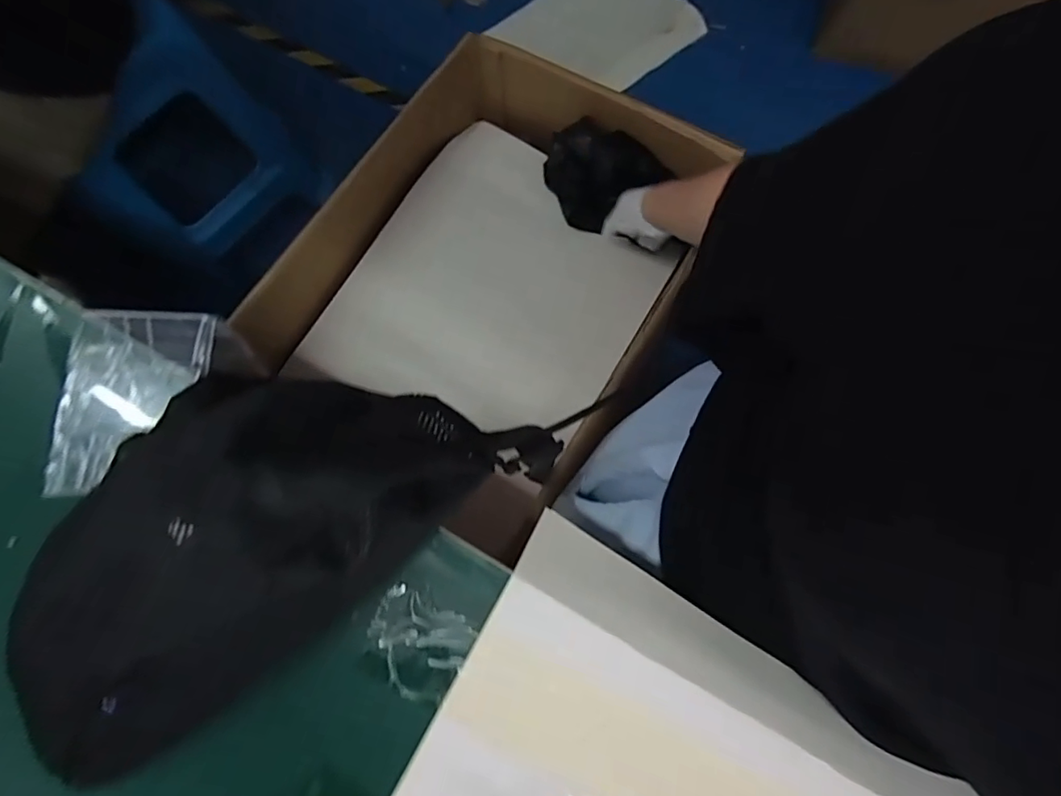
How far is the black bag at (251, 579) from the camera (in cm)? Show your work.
Opposite edges: (68, 785), (539, 428)
Physical size ≈ 33.9 cm
Apparent size = sqrt((539 - 68)^2 + (785 - 428)^2) = 591 px
Focal length ≈ 540 px
Depth = focal length * physical size / apparent size = 540 * 33.9 / 591 = 31.0 cm
